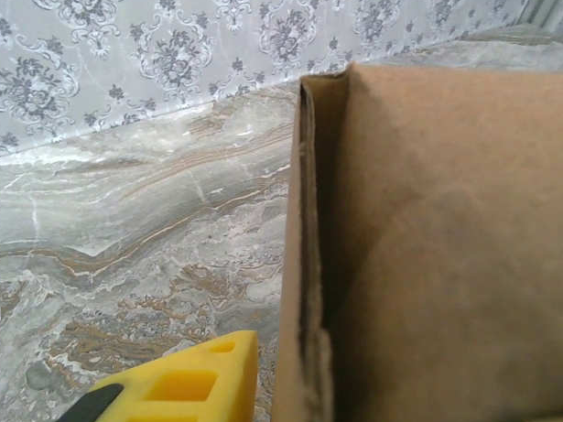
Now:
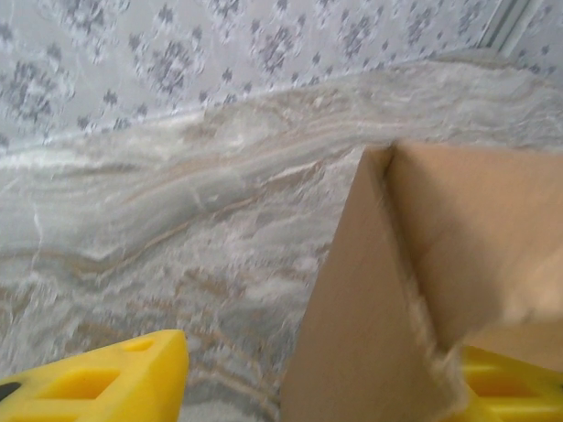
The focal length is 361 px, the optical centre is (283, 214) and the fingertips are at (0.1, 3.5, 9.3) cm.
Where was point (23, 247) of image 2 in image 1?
[18, 245]
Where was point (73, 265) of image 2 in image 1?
[67, 263]
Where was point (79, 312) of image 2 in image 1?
[68, 312]
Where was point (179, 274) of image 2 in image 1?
[176, 271]
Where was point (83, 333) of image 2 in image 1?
[71, 334]
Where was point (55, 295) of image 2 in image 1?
[45, 293]
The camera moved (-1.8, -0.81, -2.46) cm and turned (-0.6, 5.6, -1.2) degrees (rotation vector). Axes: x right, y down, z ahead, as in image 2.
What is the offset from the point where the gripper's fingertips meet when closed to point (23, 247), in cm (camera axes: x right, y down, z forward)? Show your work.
Match in image 1: (18, 245)
Lens distortion: small
Without the rotation = (18, 245) rotated by (0.6, -5.6, 1.2) degrees = (-41, 237)
Shift in x = -41 − 23 = -64 px
Pixels from centre = -41 − 283 = -324 px
Depth = (focal length × move right − pixels from centre × move ahead) ÷ shift = (361 × (-1.8) − (-324) × (-2.46)) ÷ (-64) = (-649.8 − 797.04) ÷ (-64) = -1446.84 ÷ (-64) = 22.6 cm
Right of the camera ≈ -16.5 cm
Down from the camera ≈ 2.1 cm
Offset = (right, down, depth) − fingertips = (-16.5, 2.1, 22.6) − (0.1, 3.5, 9.3) = (-16.6, -1.4, 13.3) cm
Between the fingers? no
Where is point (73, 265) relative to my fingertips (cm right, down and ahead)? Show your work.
Match in image 1: (67, 263)
Lens distortion: small
Without the rotation = (67, 263) rotated by (0.6, -5.6, 1.2) degrees = (15, 257)
Shift in x = 15 − 73 = -58 px
Pixels from centre = 15 − 283 = -268 px
Depth = (focal length × move right − pixels from centre × move ahead) ÷ shift = (361 × (-1.8) − (-268) × (-2.46)) ÷ (-58) = (-649.8 − 659.28) ÷ (-58) = -1309.08 ÷ (-58) = 22.6 cm
Right of the camera ≈ -13.3 cm
Down from the camera ≈ 3.2 cm
Offset = (right, down, depth) − fingertips = (-13.3, 3.2, 22.6) − (0.1, 3.5, 9.3) = (-13.4, -0.3, 13.3) cm
Between the fingers? no
